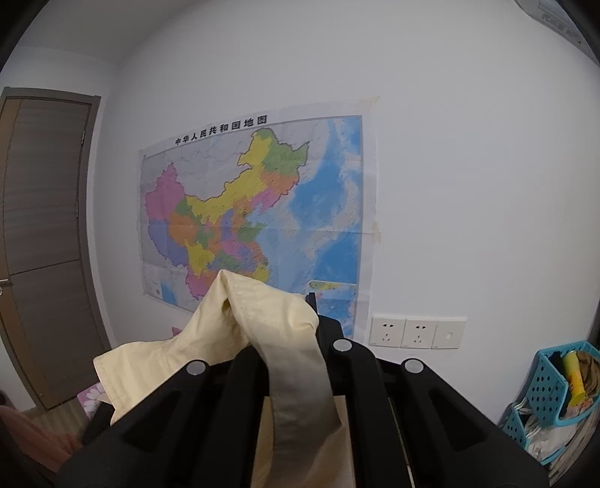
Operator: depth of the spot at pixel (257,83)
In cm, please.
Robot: About 55.8 centimetres from the camera.
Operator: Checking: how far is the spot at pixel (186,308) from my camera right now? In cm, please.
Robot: I'd estimate 78.5 centimetres.
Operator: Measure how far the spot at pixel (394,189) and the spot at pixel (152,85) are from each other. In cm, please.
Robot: Close to 111.8 centimetres.
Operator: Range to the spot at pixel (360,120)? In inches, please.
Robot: Maybe 19.1 inches.
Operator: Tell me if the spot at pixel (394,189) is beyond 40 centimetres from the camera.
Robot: Yes.
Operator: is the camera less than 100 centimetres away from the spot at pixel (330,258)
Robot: Yes.
